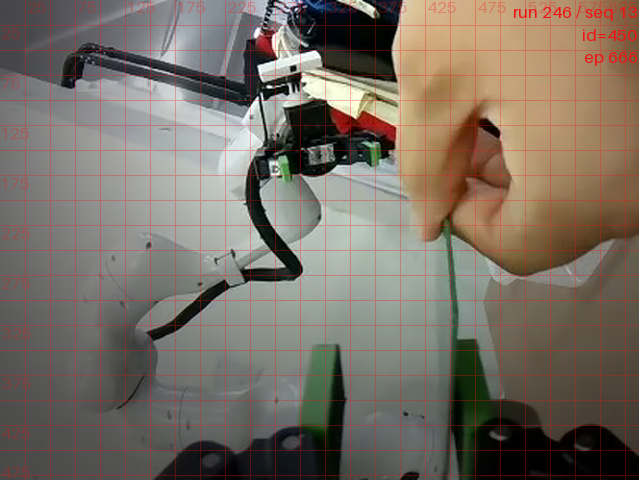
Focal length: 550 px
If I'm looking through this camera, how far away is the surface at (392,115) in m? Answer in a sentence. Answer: The z-distance from the camera to the surface at (392,115) is 1.78 meters.
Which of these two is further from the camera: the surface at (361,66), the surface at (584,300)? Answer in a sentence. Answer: For the surface at (361,66) versus the surface at (584,300), the deeper object is the surface at (361,66).
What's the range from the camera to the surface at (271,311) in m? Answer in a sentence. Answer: Along the camera's viewing axis, the surface at (271,311) is 2.08 meters out.
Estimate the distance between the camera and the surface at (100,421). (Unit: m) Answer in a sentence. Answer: Judging by eye, the surface at (100,421) is 2.64 meters from the camera.
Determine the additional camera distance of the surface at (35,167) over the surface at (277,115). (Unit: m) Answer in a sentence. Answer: The depth offset of the surface at (35,167) relative to the surface at (277,115) is 1.20 meters.
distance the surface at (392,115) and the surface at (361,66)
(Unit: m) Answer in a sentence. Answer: The Euclidean distance from the surface at (392,115) to the surface at (361,66) measures 0.20 meters.
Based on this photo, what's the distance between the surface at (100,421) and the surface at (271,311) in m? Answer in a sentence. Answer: The surface at (100,421) and the surface at (271,311) are 1.31 meters apart.
